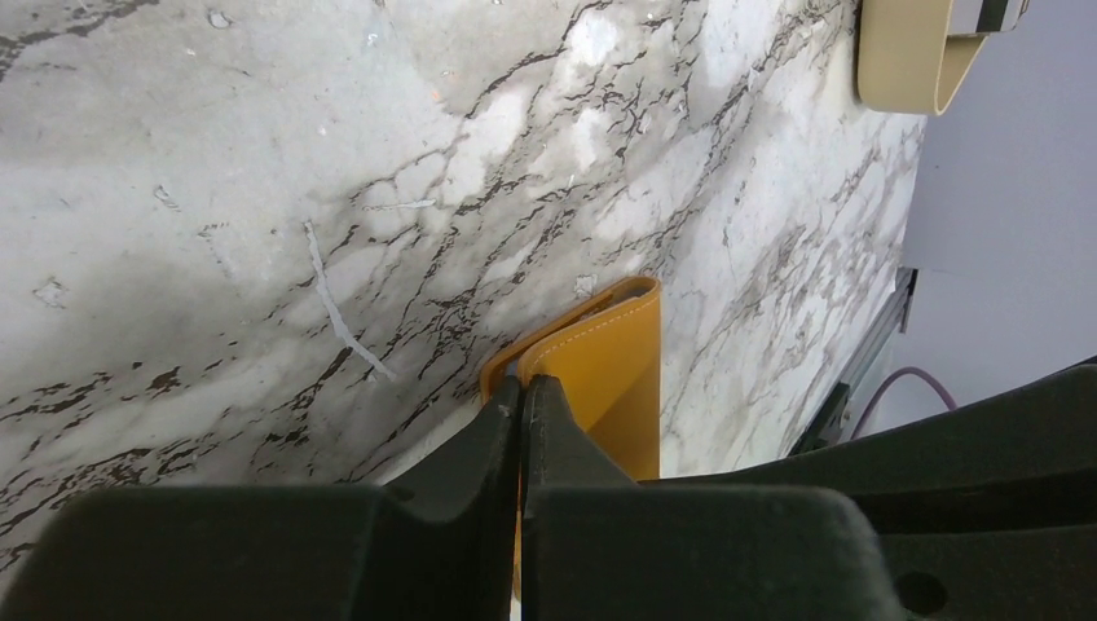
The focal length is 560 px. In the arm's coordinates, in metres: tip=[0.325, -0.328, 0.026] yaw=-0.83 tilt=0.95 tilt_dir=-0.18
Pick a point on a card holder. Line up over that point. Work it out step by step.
Card holder: at (609, 369)
Spot straight below the gripper: (491, 371)
Error right in the image ~ 0.035 m
Error up in the image ~ -0.006 m
Image right, in the arm's axes = (cos(yaw), sin(yaw)) = (cos(-0.83), sin(-0.83)) = (0.675, -0.738)
Image up, in the arm's axes = (-sin(yaw), cos(yaw)) = (0.738, 0.675)
Move = error right * image right + error up * image up = 0.035 * (0.675, -0.738) + (-0.006) * (0.738, 0.675) = (0.019, -0.030) m
Target = tip + move = (0.325, -0.328) + (0.019, -0.030) = (0.344, -0.358) m
Distance to move = sqrt(0.019**2 + (-0.030)**2) = 0.036 m
Lined up to begin with (within 0.02 m)? 0.036 >= 0.02, so no
